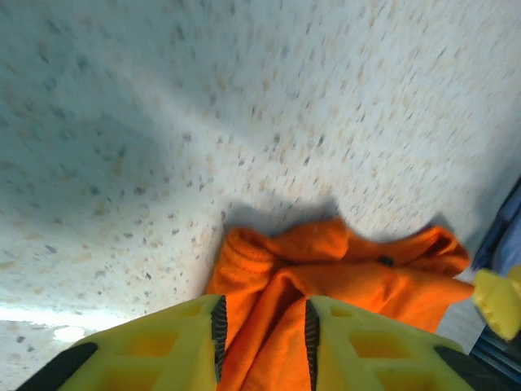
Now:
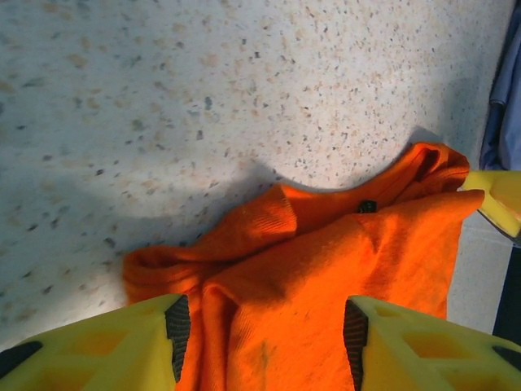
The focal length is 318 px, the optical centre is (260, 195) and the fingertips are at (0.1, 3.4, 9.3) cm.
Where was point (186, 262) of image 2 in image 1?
[267, 250]
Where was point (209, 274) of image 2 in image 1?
[278, 265]
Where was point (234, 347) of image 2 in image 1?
[285, 326]
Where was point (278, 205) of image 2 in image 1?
[339, 234]
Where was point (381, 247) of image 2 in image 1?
[389, 298]
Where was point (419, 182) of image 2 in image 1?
[428, 259]
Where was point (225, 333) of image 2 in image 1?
[275, 315]
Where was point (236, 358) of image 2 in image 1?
[283, 335]
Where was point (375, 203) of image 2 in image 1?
[392, 261]
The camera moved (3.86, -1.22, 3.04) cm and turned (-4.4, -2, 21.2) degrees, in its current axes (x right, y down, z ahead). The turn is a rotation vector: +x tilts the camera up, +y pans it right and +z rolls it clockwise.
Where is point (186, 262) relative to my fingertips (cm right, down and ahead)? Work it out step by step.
Same point in image 1: (267, 250)
Lens distortion: small
Without the rotation = (267, 250) rotated by (4.4, 2, -21.2) degrees = (293, 218)
Disparity in x = 293 - 186 = 107 px
Pixels from centre = 293 - 260 = 33 px
Depth = (focal length * move right - pixels from centre * move ahead) / disparity = (318 * 3.86 - 33 * 3.04) / 107 = (1227.48 - 100.32) / 107 = 1127.16 / 107 = 10.5 cm
Right of the camera = (x - centre x) * depth / focal length = (186 - 260) * 10.5 / 318 = -2.4 cm
Down from the camera = (y - centre y) * depth / focal length = (262 - 195) * 10.5 / 318 = 2.2 cm
Offset = (right, down, depth) - fingertips = (-2.4, 2.2, 10.5) - (0.1, 3.4, 9.3) = (-2.5, -1.2, 1.2) cm
Is that point where the fingertips would close? no
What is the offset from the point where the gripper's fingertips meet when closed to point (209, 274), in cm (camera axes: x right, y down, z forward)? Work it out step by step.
Same point in image 1: (278, 265)
Lens distortion: small
Without the rotation = (278, 265) rotated by (4.4, 2, -21.2) degrees = (308, 227)
Disparity in x = 308 - 209 = 99 px
Pixels from centre = 308 - 260 = 48 px
Depth = (focal length * move right - pixels from centre * move ahead) / disparity = (318 * 3.86 - 48 * 3.04) / 99 = (1227.48 - 145.92) / 99 = 1081.56 / 99 = 10.9 cm
Right of the camera = (x - centre x) * depth / focal length = (209 - 260) * 10.9 / 318 = -1.7 cm
Down from the camera = (y - centre y) * depth / focal length = (274 - 195) * 10.9 / 318 = 2.7 cm
Offset = (right, down, depth) - fingertips = (-1.7, 2.7, 10.9) - (0.1, 3.4, 9.3) = (-1.8, -0.7, 1.6) cm
Is that point where the fingertips would close? no
